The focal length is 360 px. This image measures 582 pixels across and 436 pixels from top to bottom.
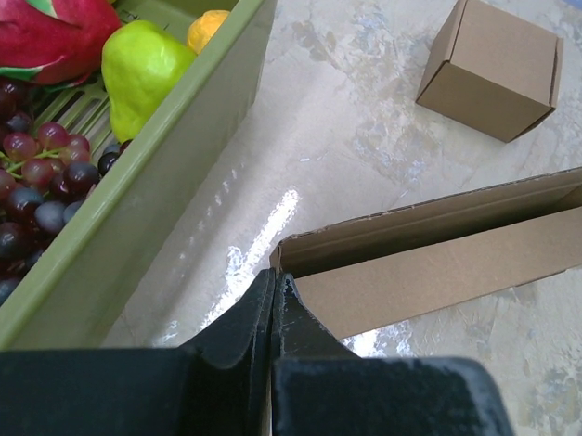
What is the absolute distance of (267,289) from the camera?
0.391 ft

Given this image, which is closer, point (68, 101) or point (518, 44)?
point (68, 101)

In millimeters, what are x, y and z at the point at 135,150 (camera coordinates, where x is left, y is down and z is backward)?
(59, -25, -137)

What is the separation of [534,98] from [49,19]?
394mm

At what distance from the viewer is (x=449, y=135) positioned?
37.6 centimetres

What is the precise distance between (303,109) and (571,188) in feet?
0.768

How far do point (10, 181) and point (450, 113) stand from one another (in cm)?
38.6

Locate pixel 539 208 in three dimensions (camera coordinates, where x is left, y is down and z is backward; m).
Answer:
(-0.146, -0.006, -0.208)

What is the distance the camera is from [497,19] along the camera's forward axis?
0.360 meters

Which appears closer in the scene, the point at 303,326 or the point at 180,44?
the point at 303,326

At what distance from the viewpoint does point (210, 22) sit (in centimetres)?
26.9

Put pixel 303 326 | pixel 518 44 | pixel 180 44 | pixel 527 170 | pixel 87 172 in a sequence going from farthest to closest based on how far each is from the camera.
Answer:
pixel 527 170 → pixel 518 44 → pixel 180 44 → pixel 87 172 → pixel 303 326

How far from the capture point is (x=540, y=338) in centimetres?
31.3

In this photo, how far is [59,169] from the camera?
0.847 feet

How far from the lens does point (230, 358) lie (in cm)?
6.6

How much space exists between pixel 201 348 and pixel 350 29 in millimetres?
419

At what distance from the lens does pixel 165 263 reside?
287 mm

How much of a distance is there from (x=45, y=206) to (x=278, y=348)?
0.644 ft

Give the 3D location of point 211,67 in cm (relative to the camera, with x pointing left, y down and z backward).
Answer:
(3.5, -6.5, -15.7)

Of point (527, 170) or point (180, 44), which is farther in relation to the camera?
point (527, 170)

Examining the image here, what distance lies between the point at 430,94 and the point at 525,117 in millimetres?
94

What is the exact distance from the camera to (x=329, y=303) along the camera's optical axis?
0.495 ft

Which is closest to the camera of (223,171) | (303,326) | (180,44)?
(303,326)
